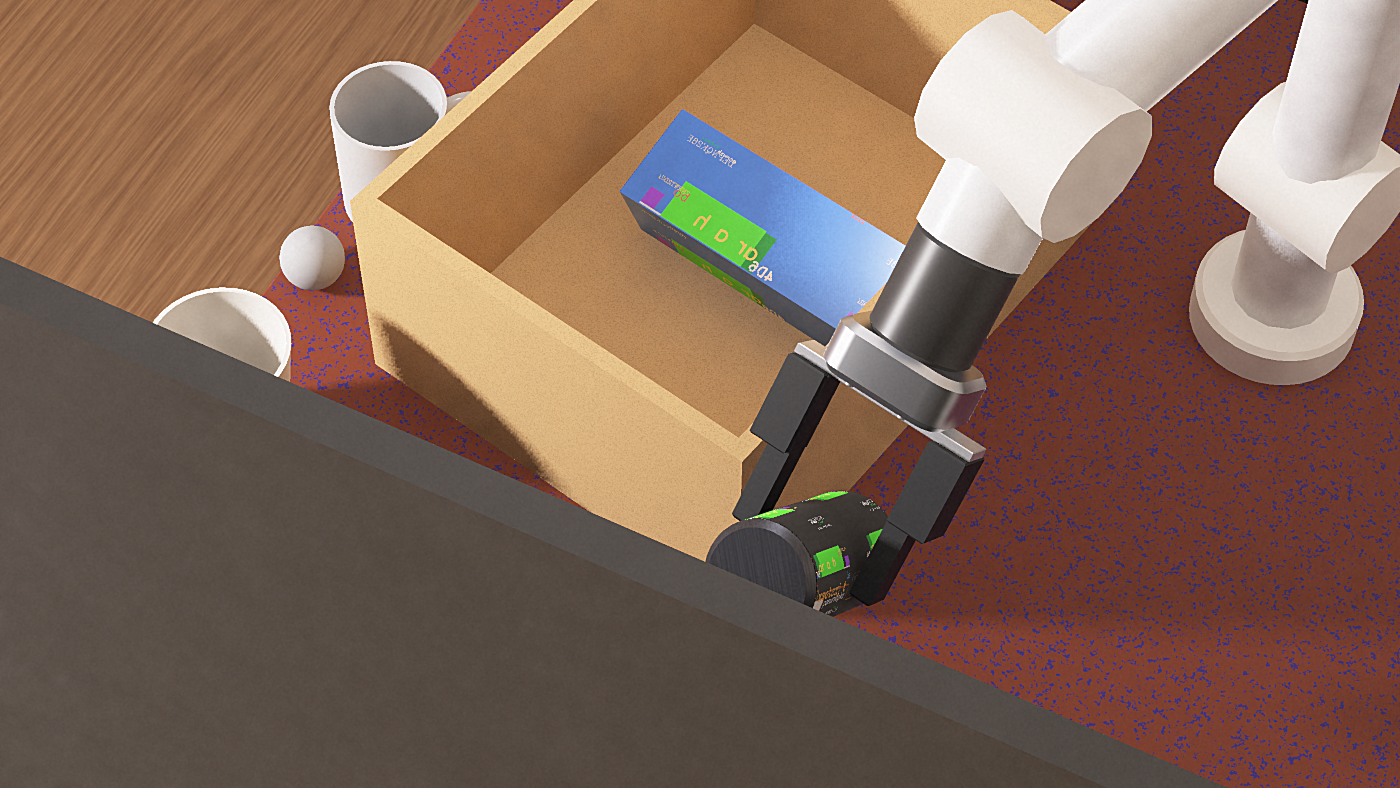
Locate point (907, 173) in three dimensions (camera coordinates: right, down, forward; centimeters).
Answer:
(14.2, -15.1, 188.5)

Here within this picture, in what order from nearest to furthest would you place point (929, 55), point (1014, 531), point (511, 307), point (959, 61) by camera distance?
point (959, 61) < point (511, 307) < point (1014, 531) < point (929, 55)

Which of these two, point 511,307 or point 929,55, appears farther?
point 929,55

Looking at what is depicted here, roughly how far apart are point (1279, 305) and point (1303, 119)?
0.172m

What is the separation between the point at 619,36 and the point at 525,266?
16.6 cm

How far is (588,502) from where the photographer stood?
5.654 feet

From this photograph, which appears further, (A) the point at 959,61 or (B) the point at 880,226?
(B) the point at 880,226

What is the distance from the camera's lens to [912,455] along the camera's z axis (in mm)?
1757

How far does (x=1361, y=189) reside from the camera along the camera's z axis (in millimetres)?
1642

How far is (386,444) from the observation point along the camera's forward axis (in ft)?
3.590

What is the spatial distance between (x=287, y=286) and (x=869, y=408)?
0.413m

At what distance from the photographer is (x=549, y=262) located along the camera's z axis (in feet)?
6.036

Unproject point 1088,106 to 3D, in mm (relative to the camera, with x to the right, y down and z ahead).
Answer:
(195, -144, 1378)

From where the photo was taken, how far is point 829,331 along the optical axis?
1754 millimetres

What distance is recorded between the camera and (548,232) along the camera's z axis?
1854 mm

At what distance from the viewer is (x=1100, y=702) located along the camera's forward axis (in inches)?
65.23

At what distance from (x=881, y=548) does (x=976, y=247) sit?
0.176 metres
